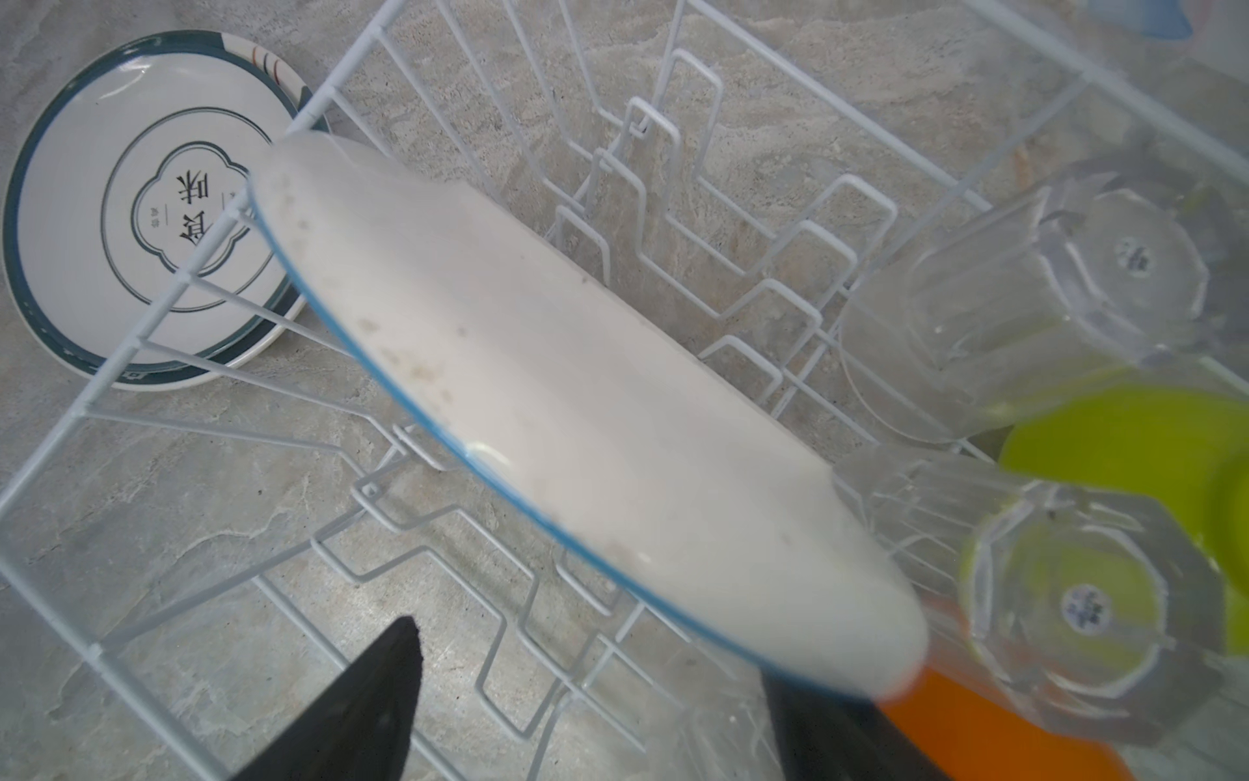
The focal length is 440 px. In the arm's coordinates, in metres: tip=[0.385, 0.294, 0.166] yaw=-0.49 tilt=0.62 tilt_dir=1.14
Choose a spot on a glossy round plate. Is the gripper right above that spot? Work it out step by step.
Glossy round plate: at (149, 139)
Going straight down, the gripper lands at: (597, 531)
Error right in the image ≈ -0.270 m
Error up in the image ≈ 0.220 m
Image right, in the arm's axes = (cos(yaw), sin(yaw)) = (cos(-0.49), sin(-0.49)) = (0.882, -0.471)
Image up, in the arm's axes = (-sin(yaw), cos(yaw)) = (0.471, 0.882)
Move = error right · image right + error up · image up = -0.270 · (0.882, -0.471) + 0.220 · (0.471, 0.882) = (-0.135, 0.321) m
Goal = tip + move = (0.385, 0.294) + (-0.135, 0.321) = (0.250, 0.615) m
Distance to move = √((-0.135)² + 0.321²) = 0.348 m
Lined up (within 0.02 m)? 0.348 ≥ 0.02, so no
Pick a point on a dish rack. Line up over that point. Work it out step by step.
Dish rack: at (618, 229)
Going straight down, the gripper lands at: (597, 531)
Error right in the image ≈ 0.013 m
Error up in the image ≈ 0.162 m
Image right, in the arm's axes = (cos(yaw), sin(yaw)) = (cos(-0.49), sin(-0.49)) = (0.882, -0.471)
Image up, in the arm's axes = (-sin(yaw), cos(yaw)) = (0.471, 0.882)
Move = error right · image right + error up · image up = 0.013 · (0.882, -0.471) + 0.162 · (0.471, 0.882) = (0.088, 0.137) m
Goal = tip + move = (0.385, 0.294) + (0.088, 0.137) = (0.473, 0.431) m
Distance to move = √(0.088² + 0.137²) = 0.163 m
Lined up already (within 0.02 m)? 0.163 ≥ 0.02, so no
